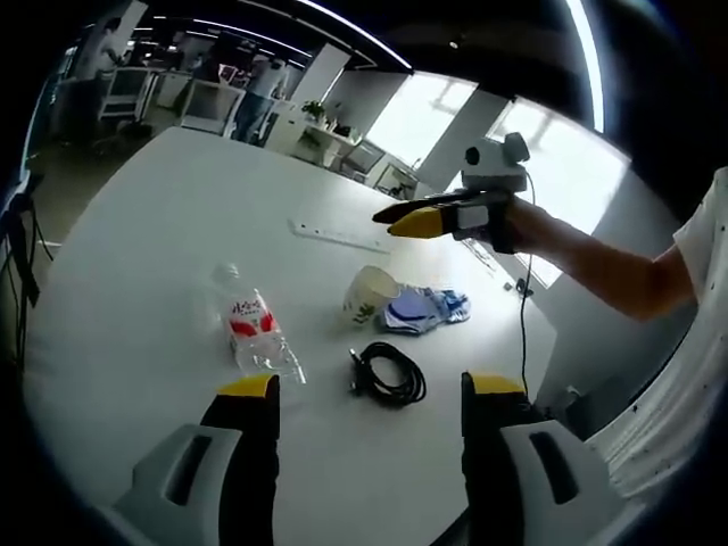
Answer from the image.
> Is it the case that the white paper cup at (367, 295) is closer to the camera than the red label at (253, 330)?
No
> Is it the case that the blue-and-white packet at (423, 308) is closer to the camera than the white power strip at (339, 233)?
Yes
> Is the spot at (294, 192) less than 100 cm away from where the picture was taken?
Yes
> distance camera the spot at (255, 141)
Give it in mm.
2393 mm
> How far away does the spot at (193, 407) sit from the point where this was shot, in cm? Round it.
15 cm
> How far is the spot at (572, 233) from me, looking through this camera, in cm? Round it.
22 cm
